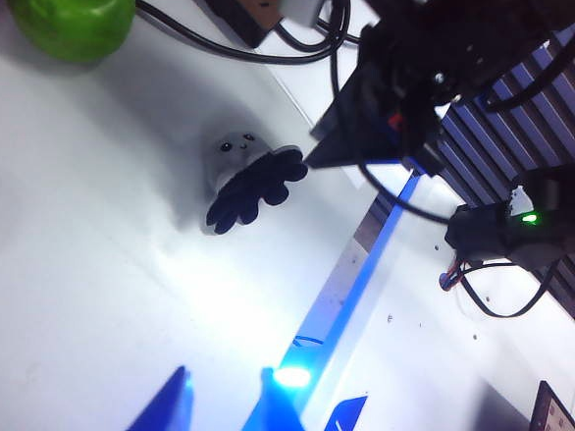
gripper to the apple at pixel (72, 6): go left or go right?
Left
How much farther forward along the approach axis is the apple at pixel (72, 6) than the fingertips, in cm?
23.5 cm
